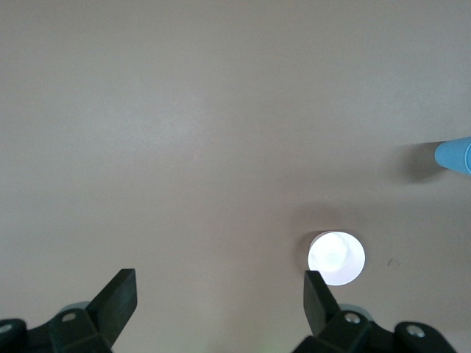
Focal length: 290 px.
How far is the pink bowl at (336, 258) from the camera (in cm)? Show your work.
Physical size ≈ 12.6 cm
Edge pixels: (315, 238), (357, 275)
Apparent size = √((357 − 315)² + (275 − 238)²) = 56 px
Depth = focal length × physical size ÷ apparent size = 290 × 12.6 ÷ 56 = 65.2 cm
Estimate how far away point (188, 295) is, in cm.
66.8
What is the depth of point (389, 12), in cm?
56.8
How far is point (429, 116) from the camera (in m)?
0.590
